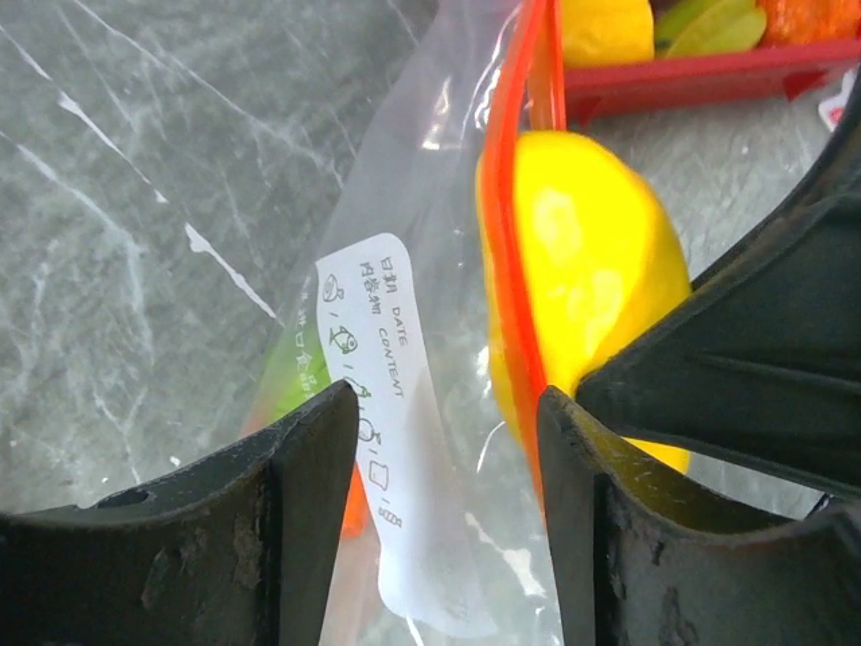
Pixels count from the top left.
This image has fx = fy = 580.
**Question:** Say the depth of the yellow fruit seen at x=602, y=255. Roughly is fine. Use a full sentence.
**Answer:** The photo places the yellow fruit seen at x=602, y=255 at a depth of 15 centimetres.

**Question:** I'd like to know the width of the yellow fruit seen at x=602, y=255. Roughly is fine. Use a full sentence.
**Answer:** The width across the yellow fruit seen at x=602, y=255 works out to 4 centimetres.

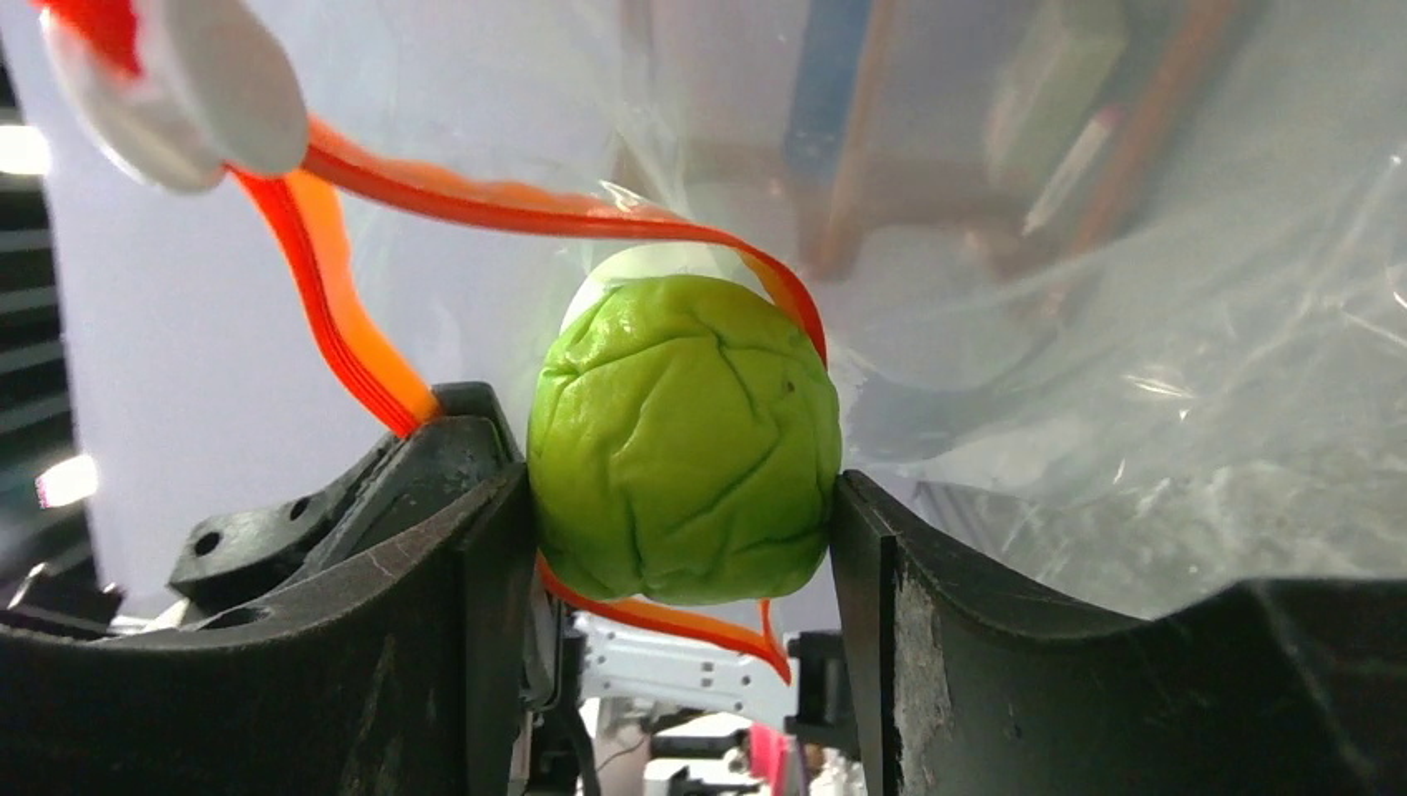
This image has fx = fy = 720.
**Question:** Say the depth of the wrinkled green ball. Roughly is fine. Use a full sentence.
**Answer:** The photo places the wrinkled green ball at a depth of 12 centimetres.

**Question:** I'd like to know the width of the wrinkled green ball. Roughly is fine. Use a full sentence.
**Answer:** The width across the wrinkled green ball works out to 6 centimetres.

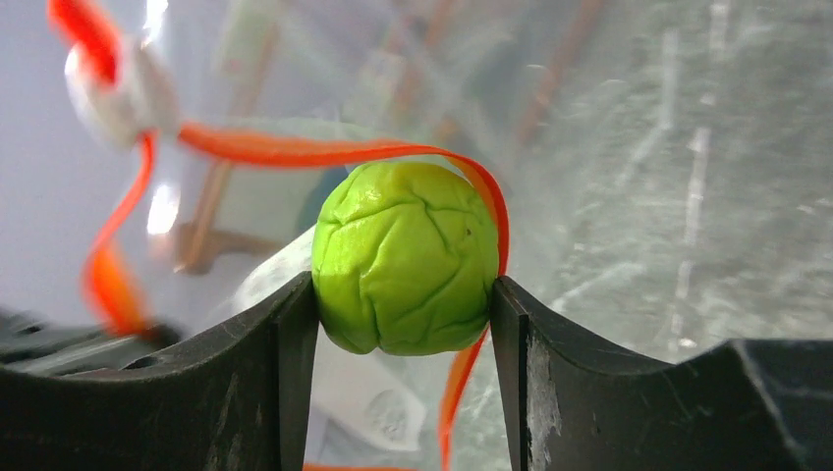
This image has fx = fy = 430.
**Question:** Say the depth of the wrinkled green ball. Roughly is fine. Use a full sentence.
**Answer:** The photo places the wrinkled green ball at a depth of 12 centimetres.

